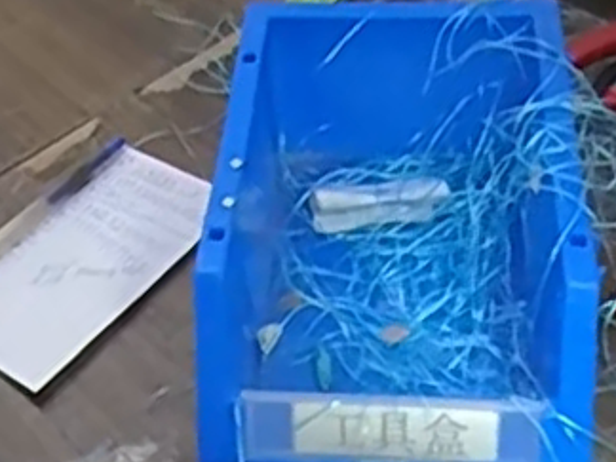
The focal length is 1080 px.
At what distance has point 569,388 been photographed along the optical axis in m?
0.335

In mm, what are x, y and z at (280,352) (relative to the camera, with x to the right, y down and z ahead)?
(-11, 45, 408)

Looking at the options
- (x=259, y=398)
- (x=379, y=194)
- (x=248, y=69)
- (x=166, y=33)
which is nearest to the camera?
(x=259, y=398)

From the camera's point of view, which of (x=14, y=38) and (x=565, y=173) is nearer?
(x=565, y=173)

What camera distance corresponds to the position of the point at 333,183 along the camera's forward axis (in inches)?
17.50

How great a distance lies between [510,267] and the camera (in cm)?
39.4

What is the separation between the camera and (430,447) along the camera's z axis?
1.115 feet

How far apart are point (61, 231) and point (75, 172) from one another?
0.116 ft

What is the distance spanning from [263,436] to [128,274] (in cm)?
12.2

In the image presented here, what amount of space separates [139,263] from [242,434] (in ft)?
0.404

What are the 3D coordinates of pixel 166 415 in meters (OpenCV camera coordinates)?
(-0.053, 0.068, 0.402)

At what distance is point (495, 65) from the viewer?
42.6 cm

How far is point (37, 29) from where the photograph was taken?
58.2 centimetres

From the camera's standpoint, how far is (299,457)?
0.345 m

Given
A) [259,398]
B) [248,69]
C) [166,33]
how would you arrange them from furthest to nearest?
1. [166,33]
2. [248,69]
3. [259,398]

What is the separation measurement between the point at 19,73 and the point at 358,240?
0.221 metres

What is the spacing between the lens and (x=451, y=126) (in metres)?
0.446

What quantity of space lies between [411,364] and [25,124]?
23.5 centimetres

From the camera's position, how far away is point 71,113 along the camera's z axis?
51.8 centimetres

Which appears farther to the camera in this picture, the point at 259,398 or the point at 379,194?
the point at 379,194

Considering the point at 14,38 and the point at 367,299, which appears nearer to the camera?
the point at 367,299

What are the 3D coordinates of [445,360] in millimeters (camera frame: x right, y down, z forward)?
(49, 46, 392)
